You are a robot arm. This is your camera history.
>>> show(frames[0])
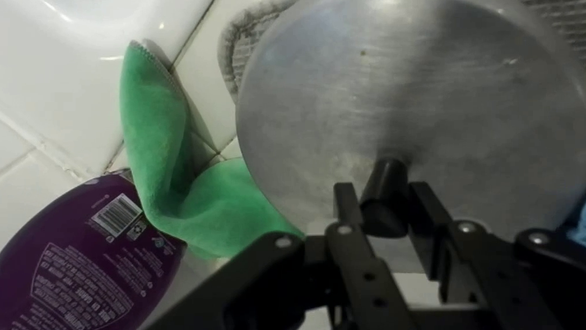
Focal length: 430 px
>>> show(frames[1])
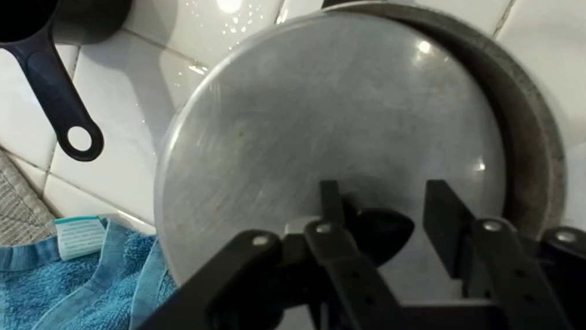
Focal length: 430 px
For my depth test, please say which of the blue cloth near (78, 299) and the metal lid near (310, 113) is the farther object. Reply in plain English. I'd go with the blue cloth.
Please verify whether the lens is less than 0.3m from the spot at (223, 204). Yep
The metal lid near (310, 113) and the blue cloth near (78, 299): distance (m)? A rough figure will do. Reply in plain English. Straight line: 0.20m.
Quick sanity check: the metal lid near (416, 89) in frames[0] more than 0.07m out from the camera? Yep
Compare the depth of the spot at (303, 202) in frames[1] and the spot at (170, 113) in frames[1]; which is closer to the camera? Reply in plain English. It looks like the spot at (303, 202) in frames[1] is nearer.
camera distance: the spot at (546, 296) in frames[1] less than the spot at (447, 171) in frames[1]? Yep
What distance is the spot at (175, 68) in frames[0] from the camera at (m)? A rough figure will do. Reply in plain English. The camera is 0.25m from the spot at (175, 68) in frames[0].
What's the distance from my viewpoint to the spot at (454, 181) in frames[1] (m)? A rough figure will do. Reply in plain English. About 0.17m from the camera.
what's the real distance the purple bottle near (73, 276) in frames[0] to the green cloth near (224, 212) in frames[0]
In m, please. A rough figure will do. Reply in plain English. About 0.10m apart.
